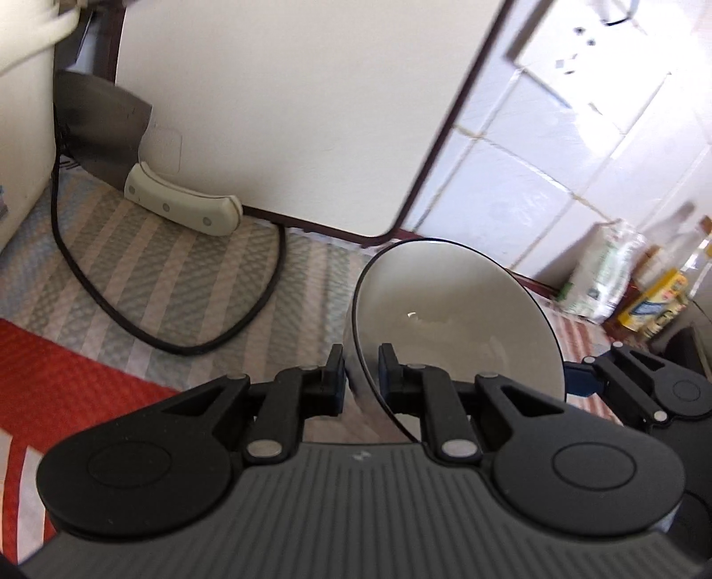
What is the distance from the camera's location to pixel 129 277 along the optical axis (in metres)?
0.190

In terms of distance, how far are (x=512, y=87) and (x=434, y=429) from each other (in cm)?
28.0

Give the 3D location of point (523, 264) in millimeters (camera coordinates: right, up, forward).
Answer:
(214, 14, 397)

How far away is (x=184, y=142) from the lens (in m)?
0.218

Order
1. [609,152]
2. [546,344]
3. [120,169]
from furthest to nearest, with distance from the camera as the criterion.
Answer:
[609,152] > [120,169] > [546,344]

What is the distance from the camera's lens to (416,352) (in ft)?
0.554

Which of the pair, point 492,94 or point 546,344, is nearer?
point 546,344

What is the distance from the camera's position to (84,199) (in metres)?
0.204

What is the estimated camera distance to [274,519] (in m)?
0.042

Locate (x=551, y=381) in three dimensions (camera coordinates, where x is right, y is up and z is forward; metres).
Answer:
(0.098, -0.054, 0.142)

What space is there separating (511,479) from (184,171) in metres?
0.281

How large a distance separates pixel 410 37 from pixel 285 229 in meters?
0.183

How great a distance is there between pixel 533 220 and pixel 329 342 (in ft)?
0.896

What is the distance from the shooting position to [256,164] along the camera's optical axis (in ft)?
0.782

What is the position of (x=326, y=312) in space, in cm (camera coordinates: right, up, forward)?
(-2.4, -2.7, 24.4)

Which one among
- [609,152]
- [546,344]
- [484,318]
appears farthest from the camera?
[609,152]

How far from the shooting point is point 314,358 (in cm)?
21.7

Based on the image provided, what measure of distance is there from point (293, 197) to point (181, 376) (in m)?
0.161

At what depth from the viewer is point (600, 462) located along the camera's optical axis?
0.152ft

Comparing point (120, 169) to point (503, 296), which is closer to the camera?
point (503, 296)

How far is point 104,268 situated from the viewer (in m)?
0.183

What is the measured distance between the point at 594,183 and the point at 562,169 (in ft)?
0.183

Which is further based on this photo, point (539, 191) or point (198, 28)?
point (539, 191)
